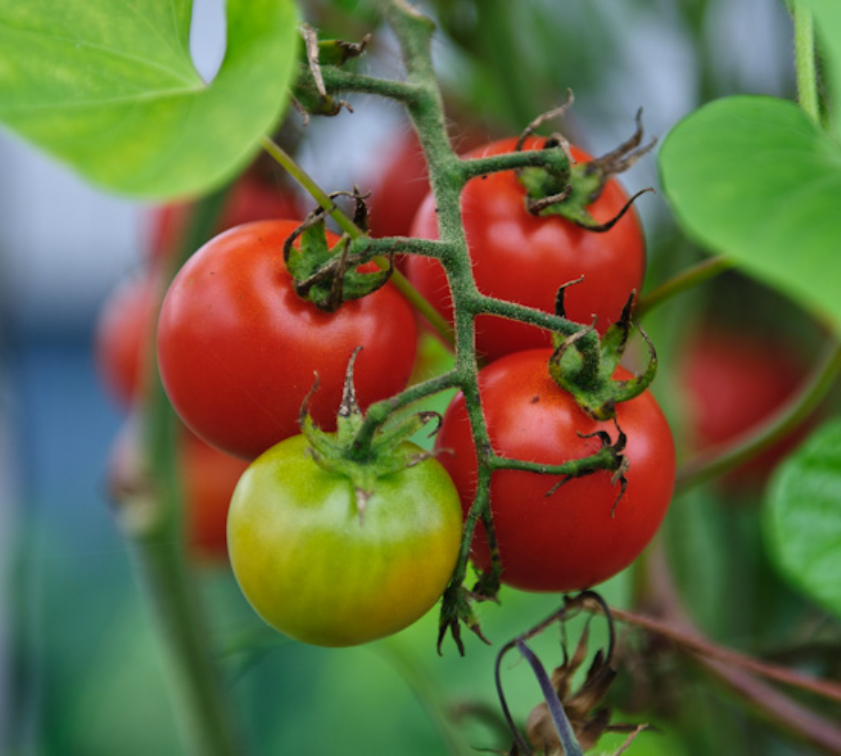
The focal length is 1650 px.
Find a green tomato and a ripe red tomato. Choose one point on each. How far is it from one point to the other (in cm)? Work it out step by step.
Green tomato: at (341, 547), depth: about 32.6 cm
Ripe red tomato: at (271, 343), depth: about 35.2 cm
Difference across the image: about 4.4 cm
Depth difference = 35.2 - 32.6 = 2.6 cm
Straight-line distance = sqrt(difference across the image^2 + depth difference^2) = sqrt(4.4^2 + 2.6^2) = 5.1 cm
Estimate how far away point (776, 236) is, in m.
0.283
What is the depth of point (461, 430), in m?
0.353
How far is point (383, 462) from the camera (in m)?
0.332
